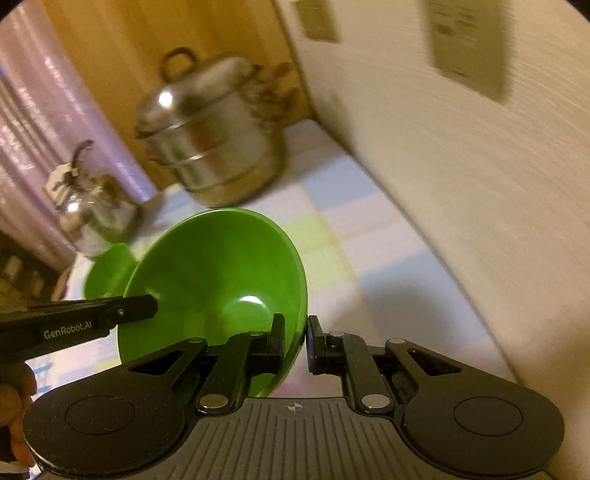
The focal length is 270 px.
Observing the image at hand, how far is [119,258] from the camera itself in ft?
1.719

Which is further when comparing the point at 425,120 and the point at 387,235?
the point at 387,235

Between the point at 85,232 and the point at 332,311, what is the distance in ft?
2.044

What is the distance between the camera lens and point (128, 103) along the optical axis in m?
0.532

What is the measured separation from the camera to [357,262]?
386 millimetres

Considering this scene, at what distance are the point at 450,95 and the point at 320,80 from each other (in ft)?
1.348

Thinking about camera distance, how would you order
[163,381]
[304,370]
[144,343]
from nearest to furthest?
[163,381] < [144,343] < [304,370]

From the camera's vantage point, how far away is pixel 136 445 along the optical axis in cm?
3.7

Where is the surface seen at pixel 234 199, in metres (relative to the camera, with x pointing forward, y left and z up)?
(0.536, 0.116, 0.110)

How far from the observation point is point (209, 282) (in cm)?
20.5

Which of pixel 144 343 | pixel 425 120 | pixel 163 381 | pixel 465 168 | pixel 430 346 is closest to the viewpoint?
pixel 163 381

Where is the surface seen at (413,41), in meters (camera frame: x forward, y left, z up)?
(0.180, -0.111, 0.197)

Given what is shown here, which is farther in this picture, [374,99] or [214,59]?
[214,59]

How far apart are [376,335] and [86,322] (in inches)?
11.70

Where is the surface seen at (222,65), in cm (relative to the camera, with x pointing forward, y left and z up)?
(38.3, 12.2, 32.6)

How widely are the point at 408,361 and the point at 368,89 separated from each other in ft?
1.250

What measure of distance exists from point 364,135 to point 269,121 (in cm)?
17.2

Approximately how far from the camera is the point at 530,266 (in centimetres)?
16.6

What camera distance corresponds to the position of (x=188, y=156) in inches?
17.81

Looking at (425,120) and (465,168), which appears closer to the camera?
(465,168)

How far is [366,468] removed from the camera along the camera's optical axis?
0.121 feet

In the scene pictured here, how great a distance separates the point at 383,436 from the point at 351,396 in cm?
1.6

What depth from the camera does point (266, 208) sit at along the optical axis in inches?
20.70
